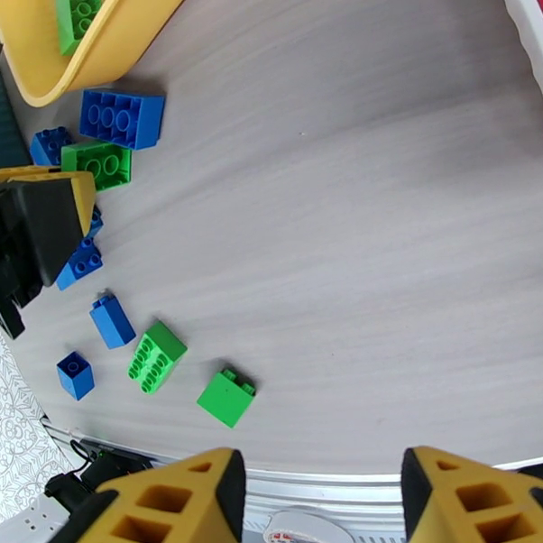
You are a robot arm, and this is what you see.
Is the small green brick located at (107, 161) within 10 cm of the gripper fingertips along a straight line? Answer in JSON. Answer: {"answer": false}
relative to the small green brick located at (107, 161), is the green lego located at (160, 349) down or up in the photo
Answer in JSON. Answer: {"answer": "down"}
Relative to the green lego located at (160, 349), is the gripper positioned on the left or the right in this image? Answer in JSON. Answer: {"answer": "right"}
